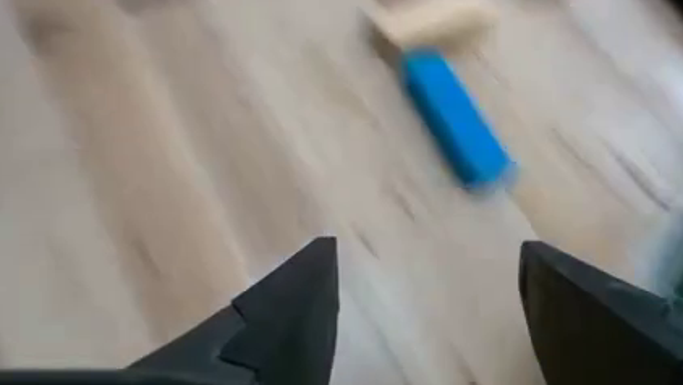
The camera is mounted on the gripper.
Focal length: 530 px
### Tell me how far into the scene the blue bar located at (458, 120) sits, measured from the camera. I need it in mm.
about 257 mm

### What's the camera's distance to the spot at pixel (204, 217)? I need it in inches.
about 8.9 in

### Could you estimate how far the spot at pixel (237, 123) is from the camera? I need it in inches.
about 9.9 in

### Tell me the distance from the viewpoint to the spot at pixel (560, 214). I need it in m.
about 0.263 m

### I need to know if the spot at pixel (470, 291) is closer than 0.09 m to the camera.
no

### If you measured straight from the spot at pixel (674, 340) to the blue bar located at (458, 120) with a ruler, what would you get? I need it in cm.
about 20.4 cm

